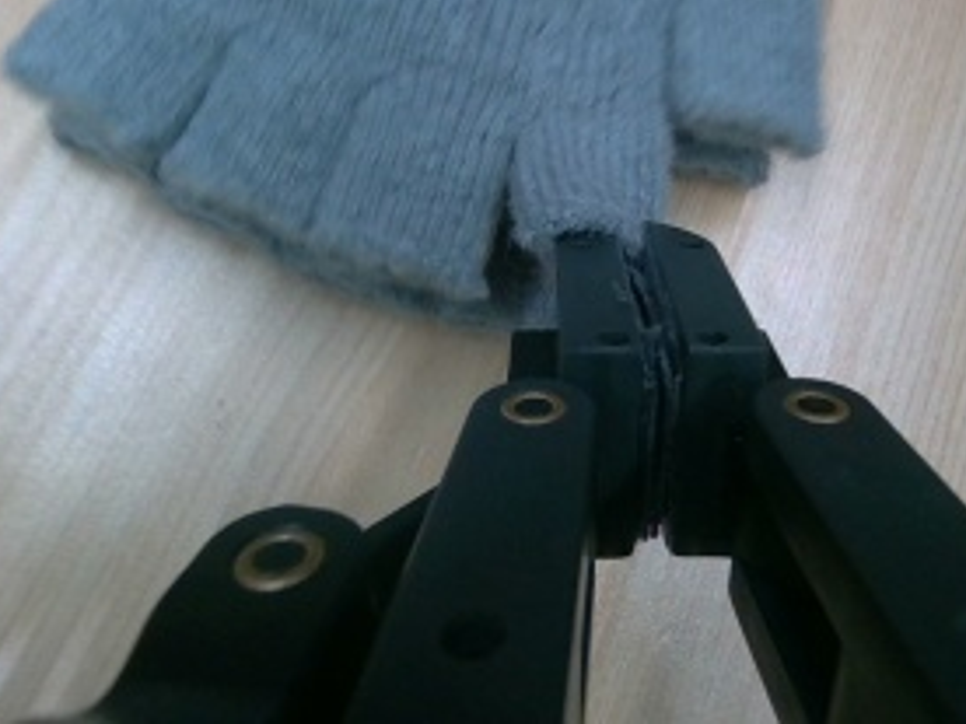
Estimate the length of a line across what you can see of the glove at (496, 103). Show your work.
True span: about 12.3 cm
Opposite edges: (50, 103), (817, 103)
Span in pixels = 817 - 50 = 767 px
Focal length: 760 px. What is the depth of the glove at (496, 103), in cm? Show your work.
Distance from the camera = focal length * true span / span in pixels = 760 * 12.3 / 767 = 12.2 cm
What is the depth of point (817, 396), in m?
0.078
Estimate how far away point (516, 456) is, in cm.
6.9
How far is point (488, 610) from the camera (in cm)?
5.3
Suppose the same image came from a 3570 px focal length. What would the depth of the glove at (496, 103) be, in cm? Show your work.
Distance from the camera = focal length * true span / span in pixels = 3570 * 12.3 / 767 = 57.3 cm
